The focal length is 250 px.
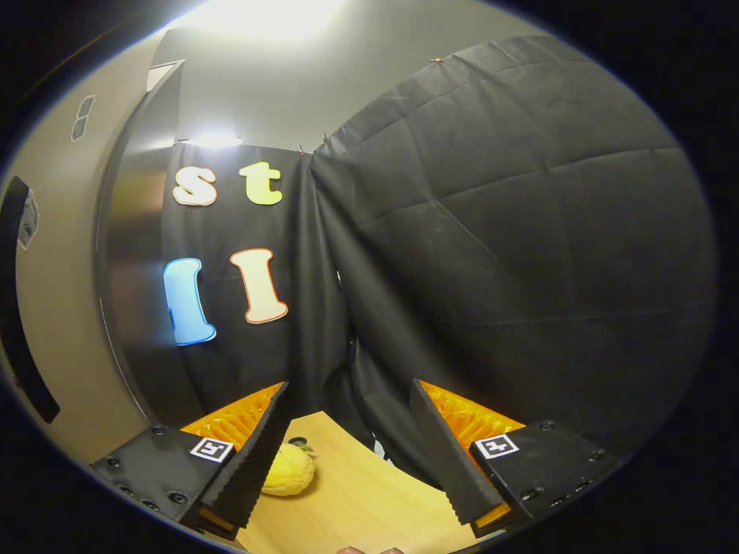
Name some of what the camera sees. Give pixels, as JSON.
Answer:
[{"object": "counter", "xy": [356, 501]}, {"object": "lemon-like fruit", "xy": [289, 468]}]

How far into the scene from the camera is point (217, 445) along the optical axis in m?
0.057

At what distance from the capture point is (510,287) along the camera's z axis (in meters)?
0.527

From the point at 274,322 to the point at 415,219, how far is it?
0.667 meters

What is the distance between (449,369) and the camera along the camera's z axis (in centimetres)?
69.0

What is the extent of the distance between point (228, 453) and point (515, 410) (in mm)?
731

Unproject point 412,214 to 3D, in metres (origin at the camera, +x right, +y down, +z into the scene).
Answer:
(0.136, -0.219, 0.727)

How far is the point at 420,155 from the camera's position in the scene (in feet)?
2.209

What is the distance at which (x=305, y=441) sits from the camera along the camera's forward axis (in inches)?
23.07

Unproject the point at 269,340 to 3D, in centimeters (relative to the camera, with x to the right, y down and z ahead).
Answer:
(-37.9, 27.6, 85.3)

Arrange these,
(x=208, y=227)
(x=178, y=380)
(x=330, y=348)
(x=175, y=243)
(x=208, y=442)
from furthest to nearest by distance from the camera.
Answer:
(x=330, y=348), (x=208, y=227), (x=175, y=243), (x=178, y=380), (x=208, y=442)

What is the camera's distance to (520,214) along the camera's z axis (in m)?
0.483

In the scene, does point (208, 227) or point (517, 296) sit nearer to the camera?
point (517, 296)

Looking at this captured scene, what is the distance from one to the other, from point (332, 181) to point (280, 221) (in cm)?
31.5

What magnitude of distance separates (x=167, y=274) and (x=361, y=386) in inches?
35.16

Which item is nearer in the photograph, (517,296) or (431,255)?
(517,296)

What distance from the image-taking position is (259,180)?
1012 millimetres

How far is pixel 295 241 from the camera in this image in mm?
1065
